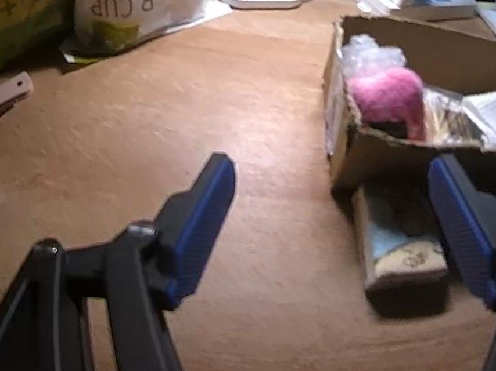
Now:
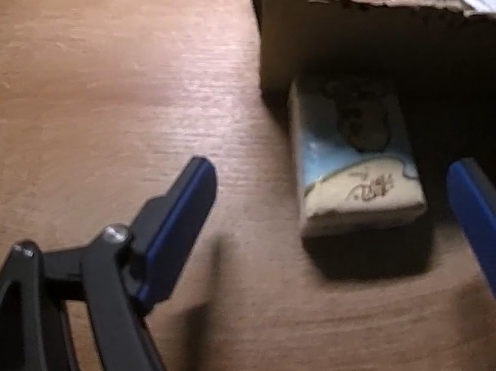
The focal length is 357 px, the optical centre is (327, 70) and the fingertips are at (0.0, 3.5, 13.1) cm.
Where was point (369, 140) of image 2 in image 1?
[413, 228]
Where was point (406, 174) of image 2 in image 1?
[435, 250]
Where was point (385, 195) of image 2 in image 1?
[423, 263]
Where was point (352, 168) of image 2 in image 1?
[404, 246]
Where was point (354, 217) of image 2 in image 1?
[404, 277]
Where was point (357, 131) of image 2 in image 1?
[406, 222]
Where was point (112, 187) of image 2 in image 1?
[224, 257]
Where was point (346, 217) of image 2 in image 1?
[399, 277]
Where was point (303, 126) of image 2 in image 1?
[370, 218]
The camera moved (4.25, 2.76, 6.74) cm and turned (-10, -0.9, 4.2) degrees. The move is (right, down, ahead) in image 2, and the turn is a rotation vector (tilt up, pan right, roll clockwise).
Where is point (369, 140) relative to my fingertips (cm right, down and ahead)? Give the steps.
Match in image 1: (413, 228)
Lens distortion: too large to triangulate
Estimated depth ≈ 13.6 cm
Right of the camera = (x − centre x) × depth / focal length = (369 − 327) × 13.6 / 357 = 1.6 cm
Down from the camera = (y − centre y) × depth / focal length = (140 − 70) × 13.6 / 357 = 2.7 cm
From the fingertips = (right, down, depth) − fingertips = (1.6, 2.7, 13.6) − (0.0, 3.5, 13.1) = (1.6, -0.8, 0.5) cm
Would the fingertips close on that exact spot? maybe
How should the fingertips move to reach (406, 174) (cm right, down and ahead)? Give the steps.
Match in image 1: (435, 250)
Lens distortion: too large to triangulate
Estimated depth ≈ 12.8 cm
Right of the camera ≈ 3.0 cm
Down from the camera ≈ 3.9 cm
From the fingertips = (right, down, depth) − fingertips = (3.0, 3.9, 12.8) − (0.0, 3.5, 13.1) = (3.0, 0.4, -0.3) cm
Would the fingertips close on that exact spot? maybe
